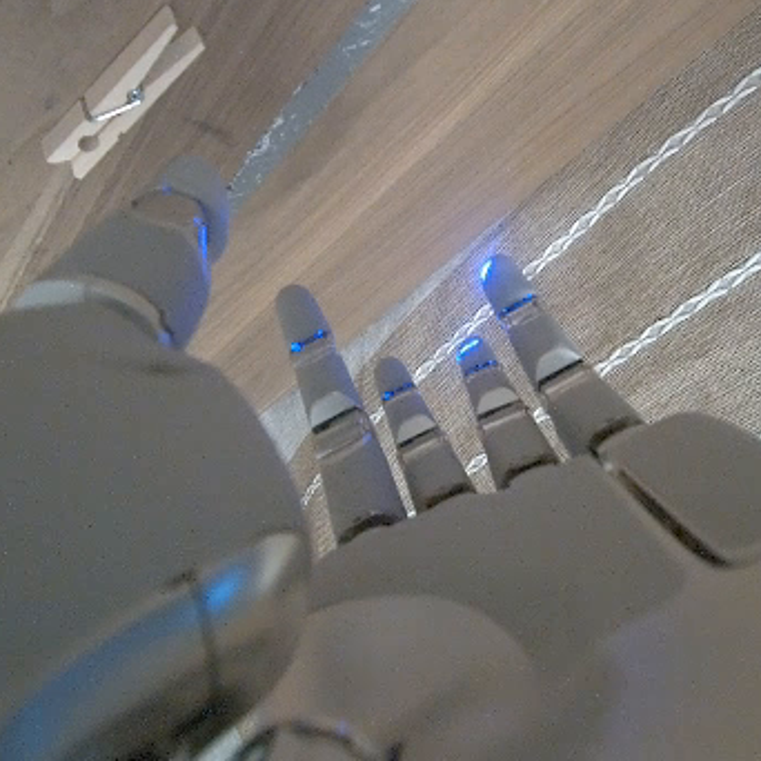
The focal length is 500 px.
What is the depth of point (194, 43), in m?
0.18
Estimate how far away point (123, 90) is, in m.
0.18
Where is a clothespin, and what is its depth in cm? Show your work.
Pixel: (136, 78)
Endpoints: (58, 163), (174, 37)
Span in pixels = sqrt((174 - 58)^2 + (163 - 37)^2) = 171 px
Real span ≈ 6.4 cm
Distance from the camera = focal length * real span / span in pixels = 500 * 6.4 / 171 = 18.7 cm
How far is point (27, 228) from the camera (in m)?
0.22
